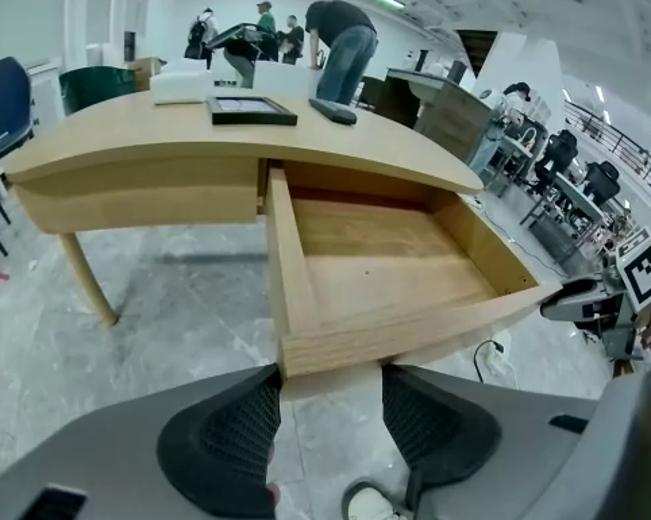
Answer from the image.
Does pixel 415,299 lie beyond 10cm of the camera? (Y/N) Y
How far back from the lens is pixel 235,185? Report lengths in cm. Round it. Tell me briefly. Pixel 235,185 lies at roughly 24cm from the camera.
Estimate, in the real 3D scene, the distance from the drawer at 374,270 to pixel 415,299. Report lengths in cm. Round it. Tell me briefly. The straight-line distance between the drawer at 374,270 and pixel 415,299 is 4cm.
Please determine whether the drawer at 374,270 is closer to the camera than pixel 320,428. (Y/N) Y
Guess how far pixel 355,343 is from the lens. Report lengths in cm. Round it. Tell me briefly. The z-distance from the camera to pixel 355,343 is 8cm.
